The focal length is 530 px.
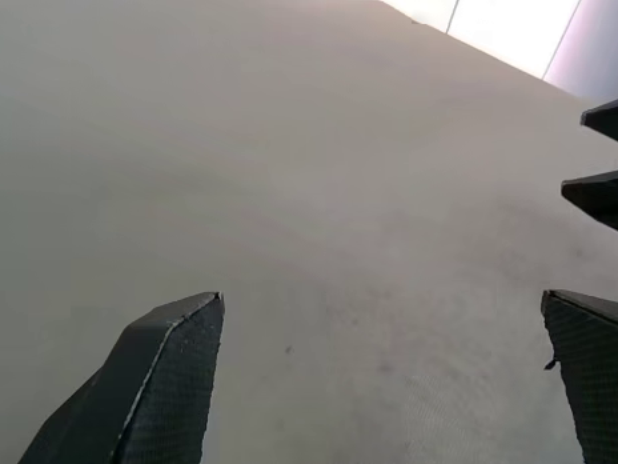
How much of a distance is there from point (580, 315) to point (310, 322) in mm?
109

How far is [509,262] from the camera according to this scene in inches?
9.66

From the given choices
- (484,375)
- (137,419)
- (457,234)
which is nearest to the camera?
(137,419)

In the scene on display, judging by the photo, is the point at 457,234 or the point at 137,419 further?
the point at 457,234

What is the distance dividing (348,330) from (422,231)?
0.088 meters

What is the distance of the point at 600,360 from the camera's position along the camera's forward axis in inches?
3.18

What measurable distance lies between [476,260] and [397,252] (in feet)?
0.127

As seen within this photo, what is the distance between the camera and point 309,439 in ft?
0.473

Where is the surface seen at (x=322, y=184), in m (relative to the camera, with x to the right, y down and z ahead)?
(0.007, -0.024, 0.275)

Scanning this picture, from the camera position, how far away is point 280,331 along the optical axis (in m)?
0.179

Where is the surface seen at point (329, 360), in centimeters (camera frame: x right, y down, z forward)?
(0.7, 4.2, 17.1)

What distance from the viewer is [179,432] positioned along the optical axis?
7.5 cm

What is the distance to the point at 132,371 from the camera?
0.068 metres

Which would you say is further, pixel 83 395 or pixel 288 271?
pixel 288 271

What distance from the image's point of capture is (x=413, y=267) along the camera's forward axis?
0.226 m

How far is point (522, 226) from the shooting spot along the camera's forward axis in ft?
0.916

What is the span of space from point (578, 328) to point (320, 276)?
12.6 centimetres

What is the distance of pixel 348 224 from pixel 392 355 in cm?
8.2

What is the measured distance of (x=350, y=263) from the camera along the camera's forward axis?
0.219m

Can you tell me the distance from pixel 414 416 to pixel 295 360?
0.041m

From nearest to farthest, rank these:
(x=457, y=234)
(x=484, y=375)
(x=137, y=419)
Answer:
(x=137, y=419) → (x=484, y=375) → (x=457, y=234)

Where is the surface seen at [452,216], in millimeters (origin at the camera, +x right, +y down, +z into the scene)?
(75, -8, 273)

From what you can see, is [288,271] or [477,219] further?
[477,219]
